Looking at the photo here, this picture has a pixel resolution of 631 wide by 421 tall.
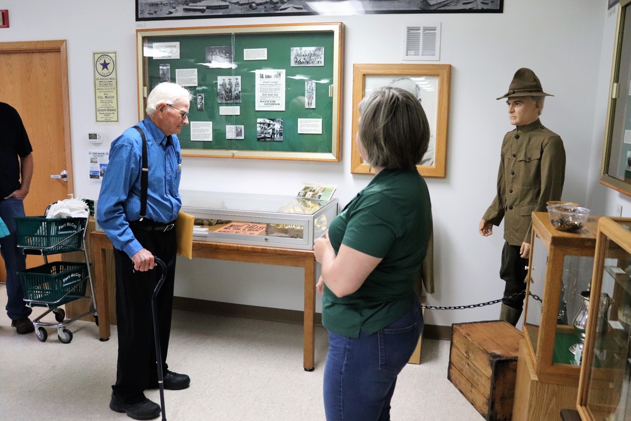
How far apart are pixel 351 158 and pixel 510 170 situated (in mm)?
1086

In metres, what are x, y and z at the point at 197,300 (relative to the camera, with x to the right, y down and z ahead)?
(-0.96, 0.73, 4.10)

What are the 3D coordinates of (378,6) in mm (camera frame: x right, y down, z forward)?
(423, -1372, 3389)

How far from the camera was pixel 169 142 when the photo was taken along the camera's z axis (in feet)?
8.59

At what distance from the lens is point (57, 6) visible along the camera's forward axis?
13.2ft

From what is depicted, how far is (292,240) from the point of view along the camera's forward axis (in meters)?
3.11

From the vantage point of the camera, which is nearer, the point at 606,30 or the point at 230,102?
the point at 606,30

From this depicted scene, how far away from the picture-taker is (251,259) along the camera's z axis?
126 inches

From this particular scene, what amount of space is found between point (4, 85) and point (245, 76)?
2293 mm

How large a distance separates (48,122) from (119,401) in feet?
8.95

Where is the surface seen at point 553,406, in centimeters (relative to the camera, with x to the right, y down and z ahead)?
(92, 76, 195)

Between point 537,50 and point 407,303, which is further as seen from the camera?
point 537,50

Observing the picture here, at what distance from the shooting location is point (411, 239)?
1.44 metres

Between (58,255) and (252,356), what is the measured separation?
201cm

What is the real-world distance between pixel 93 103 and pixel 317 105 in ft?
6.19

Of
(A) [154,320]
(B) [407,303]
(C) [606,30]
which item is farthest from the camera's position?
(C) [606,30]

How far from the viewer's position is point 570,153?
321 centimetres

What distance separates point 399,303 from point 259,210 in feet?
5.87

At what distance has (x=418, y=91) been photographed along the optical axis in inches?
133

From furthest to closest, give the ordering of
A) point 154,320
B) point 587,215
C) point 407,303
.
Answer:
point 154,320, point 587,215, point 407,303

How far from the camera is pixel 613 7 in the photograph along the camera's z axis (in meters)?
2.92

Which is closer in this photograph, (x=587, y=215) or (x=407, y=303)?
(x=407, y=303)

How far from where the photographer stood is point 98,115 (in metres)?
4.07
